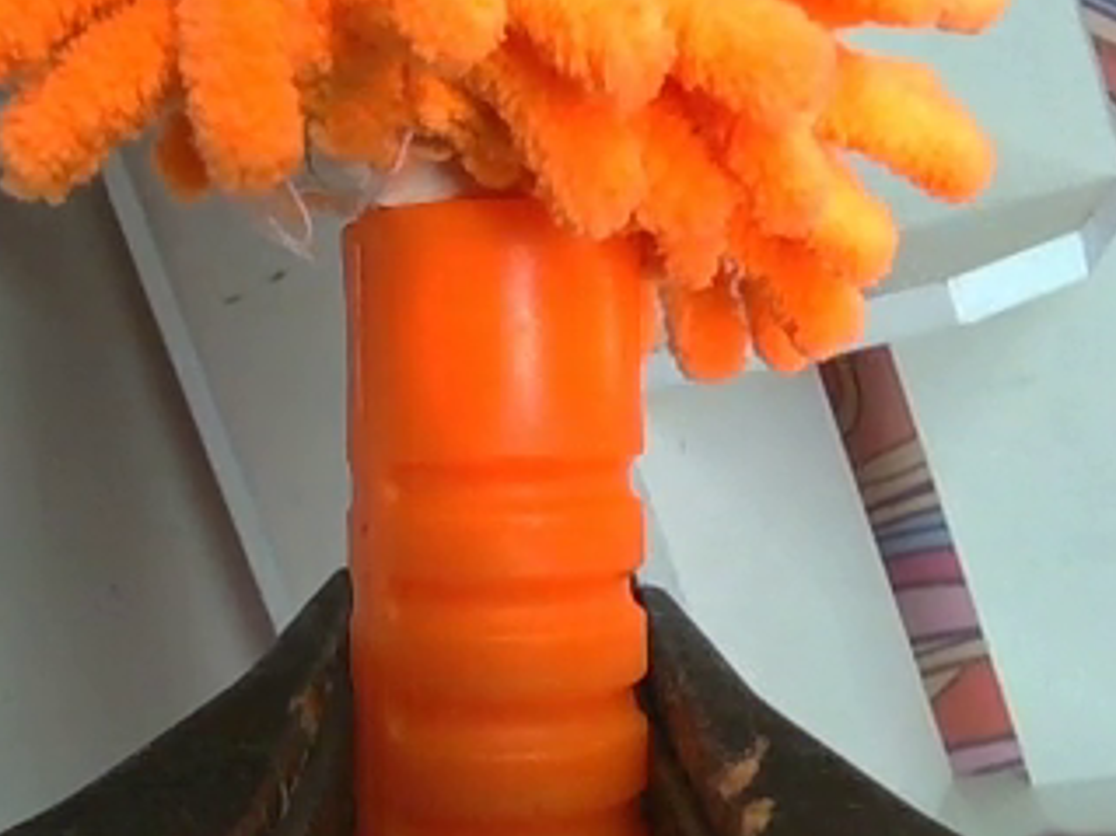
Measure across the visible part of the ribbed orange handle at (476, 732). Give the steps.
Physical size: about 2.2 cm
Opposite edges: (356, 734), (643, 731)
Size in pixels = sqrt((643 - 356)^2 + (734 - 731)^2) = 287 px
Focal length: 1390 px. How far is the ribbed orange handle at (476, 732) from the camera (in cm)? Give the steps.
Depth = focal length * physical size / size in pixels = 1390 * 2.2 / 287 = 10.7 cm
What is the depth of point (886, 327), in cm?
30.7
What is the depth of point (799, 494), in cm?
43.3
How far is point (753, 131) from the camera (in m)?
0.097
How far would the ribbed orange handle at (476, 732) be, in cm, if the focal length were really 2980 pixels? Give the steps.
Depth = focal length * physical size / size in pixels = 2980 * 2.2 / 287 = 22.8 cm
